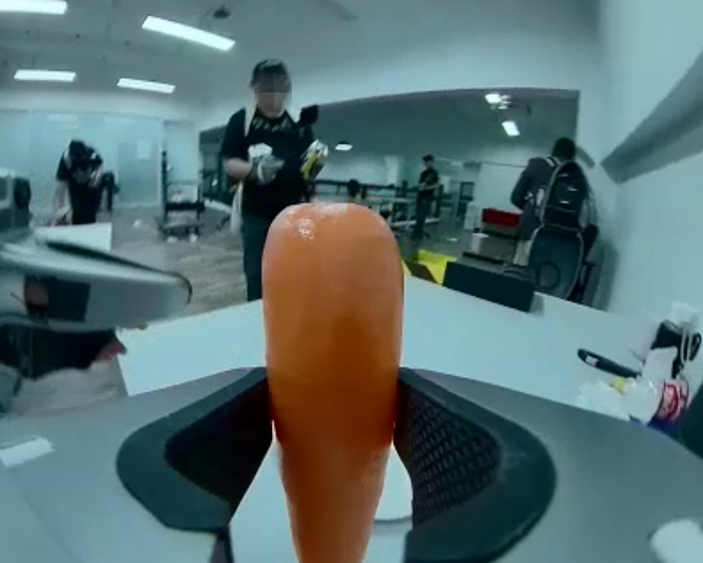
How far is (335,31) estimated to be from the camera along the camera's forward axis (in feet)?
8.536

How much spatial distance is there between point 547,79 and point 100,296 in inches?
115.20

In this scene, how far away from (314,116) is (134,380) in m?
1.288

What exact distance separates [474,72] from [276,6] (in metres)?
2.549

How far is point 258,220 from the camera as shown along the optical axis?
119.8cm

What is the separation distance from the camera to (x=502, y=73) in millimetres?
1825

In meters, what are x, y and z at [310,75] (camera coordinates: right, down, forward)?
(-0.548, -2.832, 3.012)

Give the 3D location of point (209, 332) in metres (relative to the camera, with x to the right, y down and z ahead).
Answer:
(-0.234, 0.091, 0.417)

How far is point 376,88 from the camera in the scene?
101.26 inches

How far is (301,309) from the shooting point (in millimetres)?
87

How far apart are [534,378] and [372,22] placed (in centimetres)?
376.4

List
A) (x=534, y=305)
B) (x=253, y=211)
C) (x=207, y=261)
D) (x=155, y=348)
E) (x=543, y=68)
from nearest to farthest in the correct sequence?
(x=155, y=348) → (x=534, y=305) → (x=253, y=211) → (x=543, y=68) → (x=207, y=261)

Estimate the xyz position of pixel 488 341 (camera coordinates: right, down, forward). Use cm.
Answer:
(26.5, 12.2, 50.3)

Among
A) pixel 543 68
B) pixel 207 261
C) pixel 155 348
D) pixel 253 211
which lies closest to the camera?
pixel 155 348

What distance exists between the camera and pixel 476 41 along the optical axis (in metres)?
1.846

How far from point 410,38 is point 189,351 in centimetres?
339.8

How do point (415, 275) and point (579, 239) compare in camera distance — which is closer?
point (415, 275)

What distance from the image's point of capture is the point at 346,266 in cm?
8.5

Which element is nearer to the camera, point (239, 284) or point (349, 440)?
point (349, 440)

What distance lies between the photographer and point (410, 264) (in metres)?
0.833

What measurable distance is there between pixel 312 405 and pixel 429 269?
2.456 ft

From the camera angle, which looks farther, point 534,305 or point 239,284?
point 239,284

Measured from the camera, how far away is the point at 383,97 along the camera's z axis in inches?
101.80
